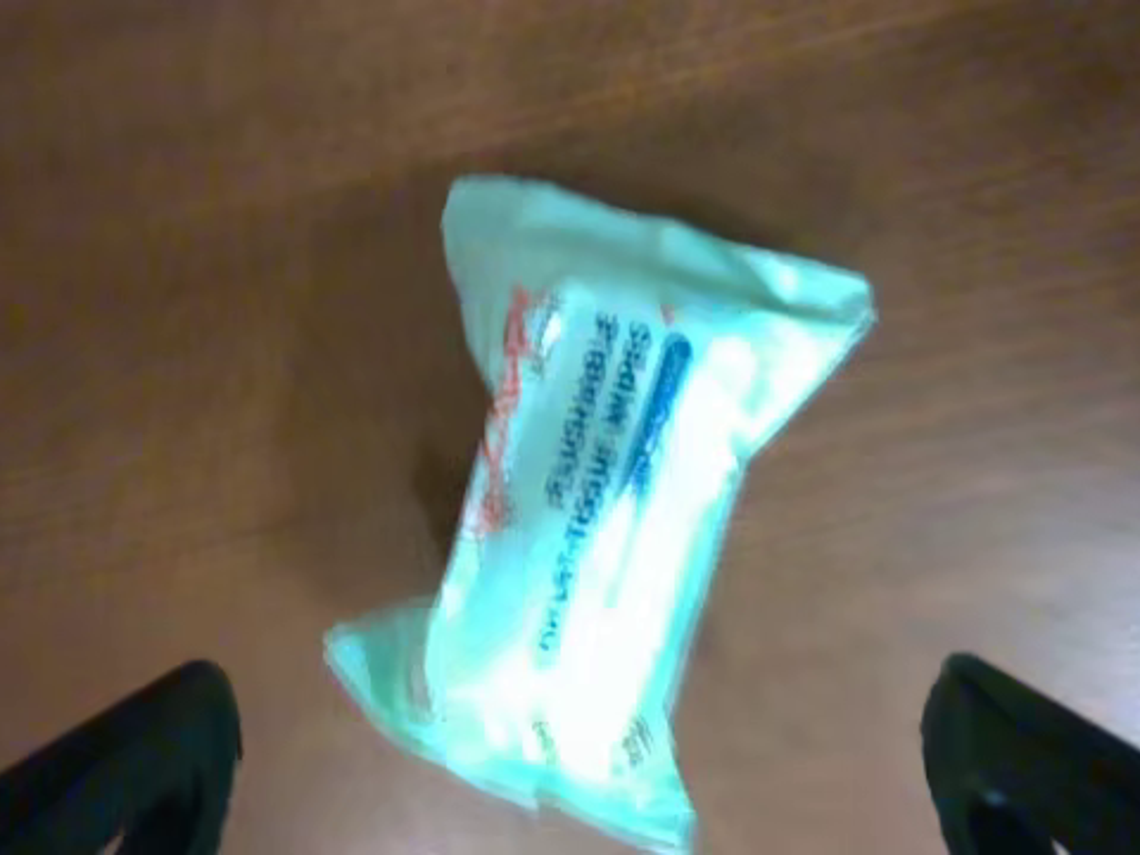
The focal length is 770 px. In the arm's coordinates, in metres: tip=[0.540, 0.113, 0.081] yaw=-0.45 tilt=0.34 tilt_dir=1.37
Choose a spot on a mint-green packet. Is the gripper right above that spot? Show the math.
Mint-green packet: at (533, 689)
Where the gripper would land: (617, 591)
Gap right in the image ≈ -0.015 m
Gap up in the image ≈ -0.019 m
Image right, in the arm's axes = (cos(yaw), sin(yaw)) = (cos(-0.45), sin(-0.45)) = (0.900, -0.435)
Image up, in the arm's axes = (-sin(yaw), cos(yaw)) = (0.435, 0.900)
Move = gap right × image right + gap up × image up = -0.015 × (0.900, -0.435) + (-0.019) × (0.435, 0.900) = (-0.022, -0.011) m
Goal = tip + move = (0.540, 0.113) + (-0.022, -0.011) = (0.518, 0.102) m
Length of the move = √((-0.022)² + (-0.011)²) = 0.025 m
Lined up (within 0.02 m)? 0.025 ≥ 0.02, so no
